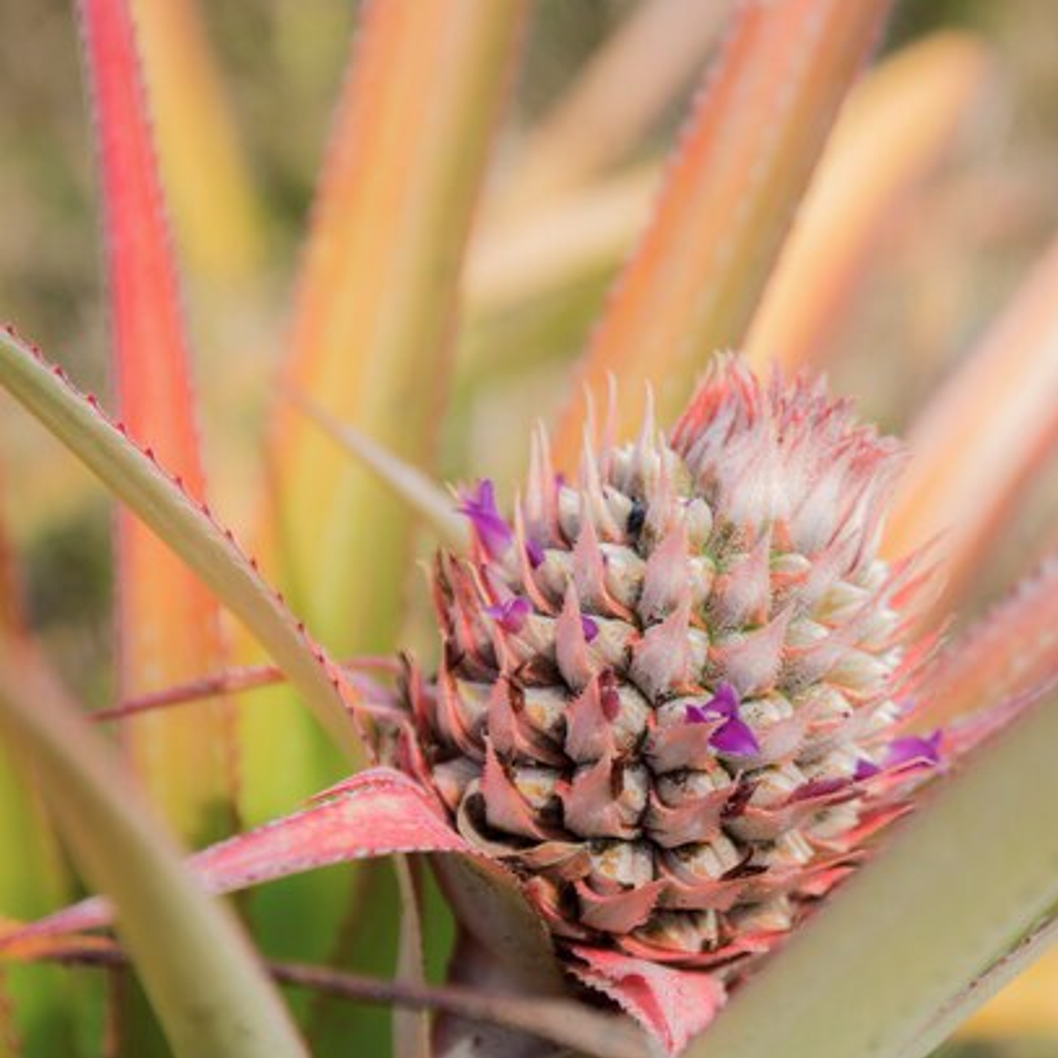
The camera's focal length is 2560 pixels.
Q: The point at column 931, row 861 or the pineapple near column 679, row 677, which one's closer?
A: point at column 931, row 861
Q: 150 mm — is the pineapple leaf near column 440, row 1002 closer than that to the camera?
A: no
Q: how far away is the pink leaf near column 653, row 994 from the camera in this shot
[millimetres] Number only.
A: 363
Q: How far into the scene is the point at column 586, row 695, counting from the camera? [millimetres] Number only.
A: 373
